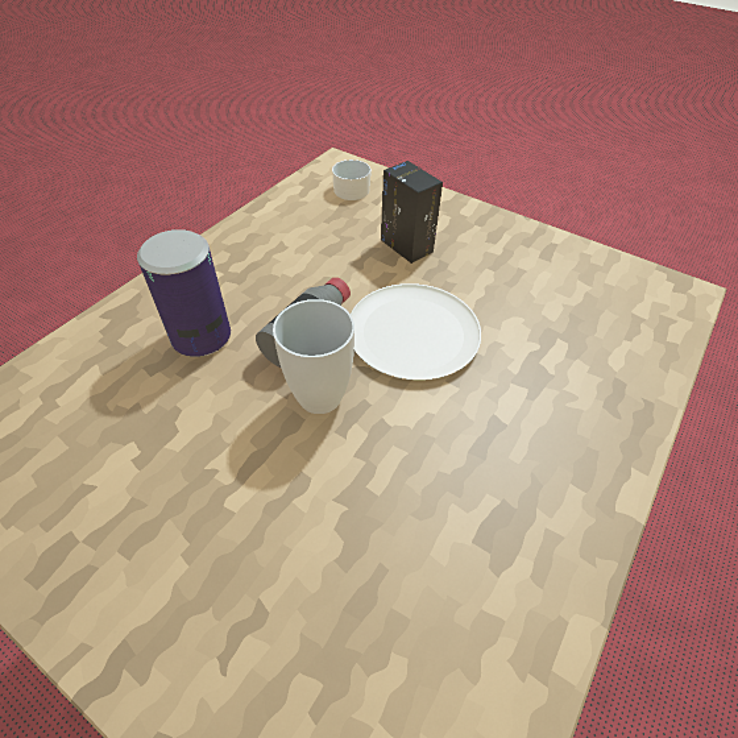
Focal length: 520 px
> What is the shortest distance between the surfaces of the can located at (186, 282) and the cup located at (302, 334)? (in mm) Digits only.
91
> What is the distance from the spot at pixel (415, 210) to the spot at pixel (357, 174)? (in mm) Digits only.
221
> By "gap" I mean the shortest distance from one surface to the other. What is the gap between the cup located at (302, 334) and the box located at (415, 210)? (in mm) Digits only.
205
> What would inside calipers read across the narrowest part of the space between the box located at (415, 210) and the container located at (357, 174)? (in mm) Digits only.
95
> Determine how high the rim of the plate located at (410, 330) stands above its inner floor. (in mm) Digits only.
8
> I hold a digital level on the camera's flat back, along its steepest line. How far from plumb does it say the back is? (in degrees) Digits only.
50
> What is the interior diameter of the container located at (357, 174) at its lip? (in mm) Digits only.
54
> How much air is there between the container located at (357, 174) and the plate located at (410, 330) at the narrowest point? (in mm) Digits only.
207
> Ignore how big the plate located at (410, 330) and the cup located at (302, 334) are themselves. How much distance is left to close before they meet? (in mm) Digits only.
34
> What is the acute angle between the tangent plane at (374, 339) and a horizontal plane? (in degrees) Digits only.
0
